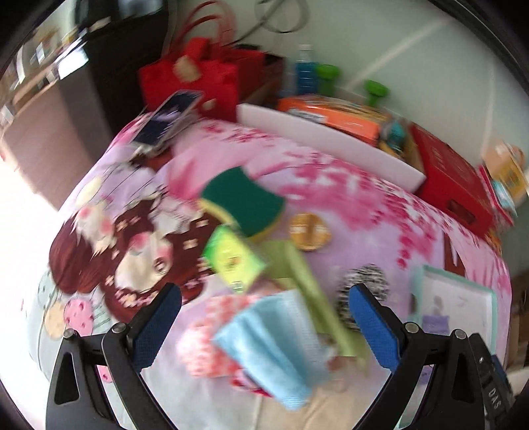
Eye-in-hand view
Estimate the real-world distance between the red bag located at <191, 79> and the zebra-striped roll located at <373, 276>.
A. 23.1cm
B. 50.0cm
B
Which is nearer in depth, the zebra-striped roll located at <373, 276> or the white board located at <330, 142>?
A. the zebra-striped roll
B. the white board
A
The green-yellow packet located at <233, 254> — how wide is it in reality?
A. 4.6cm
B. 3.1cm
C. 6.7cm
C
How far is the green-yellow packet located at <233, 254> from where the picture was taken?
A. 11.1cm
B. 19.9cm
B
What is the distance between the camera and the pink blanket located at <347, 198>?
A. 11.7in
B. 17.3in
A
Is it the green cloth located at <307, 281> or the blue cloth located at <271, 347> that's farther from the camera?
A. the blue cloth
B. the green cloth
B
